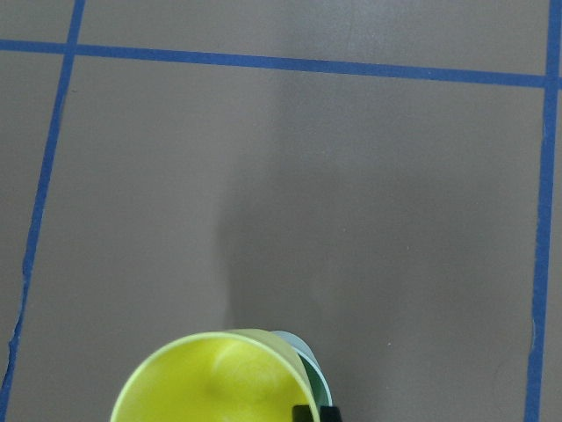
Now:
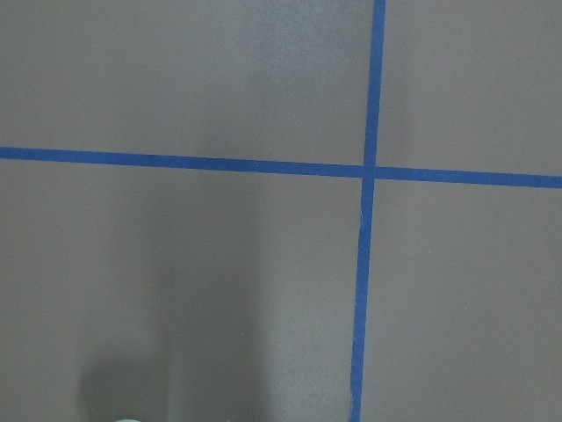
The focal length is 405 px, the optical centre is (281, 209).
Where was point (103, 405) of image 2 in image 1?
[251, 317]
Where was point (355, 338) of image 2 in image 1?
[537, 259]
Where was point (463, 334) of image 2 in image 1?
out of view
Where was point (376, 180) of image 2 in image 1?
[559, 91]
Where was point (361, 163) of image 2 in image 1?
[543, 73]
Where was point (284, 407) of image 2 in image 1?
[454, 332]
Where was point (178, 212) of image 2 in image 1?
[344, 117]
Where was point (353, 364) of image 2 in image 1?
[535, 288]
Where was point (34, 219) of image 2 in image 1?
[196, 120]
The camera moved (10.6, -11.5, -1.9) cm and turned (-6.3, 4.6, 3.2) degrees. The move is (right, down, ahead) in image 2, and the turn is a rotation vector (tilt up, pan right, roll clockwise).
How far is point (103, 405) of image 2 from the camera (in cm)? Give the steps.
In image 1: (251, 317)
Lens distortion: small
Without the rotation = (251, 317) rotated by (6.3, -4.6, -3.2) degrees = (224, 274)
Disparity in y = 274 − 405 = -131 px
Pixels from centre = 274 − 209 = 65 px
Depth = (focal length × move down − pixels from centre × move ahead) / disparity = (405 × (-11.5) − 65 × (-1.9)) / (-131) = (-4657.5 − (-123.5)) / (-131) = -4534 / (-131) = 34.6 cm
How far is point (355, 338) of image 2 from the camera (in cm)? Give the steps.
In image 1: (537, 259)
Lens distortion: small
Without the rotation = (537, 259) rotated by (6.3, -4.6, -3.2) degrees = (493, 200)
Disparity in x = 493 − 355 = 138 px
Pixels from centre = 493 − 281 = 212 px
Depth = (focal length × move right − pixels from centre × move ahead) / disparity = (405 × 10.6 − 212 × (-1.9)) / 138 = (4293 − (-402.8)) / 138 = 4695.8 / 138 = 34.0 cm
